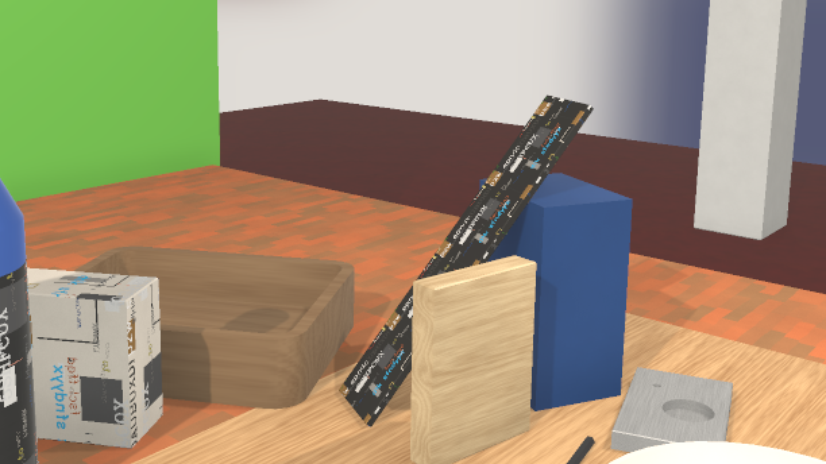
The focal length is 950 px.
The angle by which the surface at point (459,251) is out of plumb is 38°.
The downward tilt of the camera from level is 16°.
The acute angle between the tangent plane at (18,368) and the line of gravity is 0°.
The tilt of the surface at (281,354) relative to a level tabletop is 90°.
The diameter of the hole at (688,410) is 3cm.
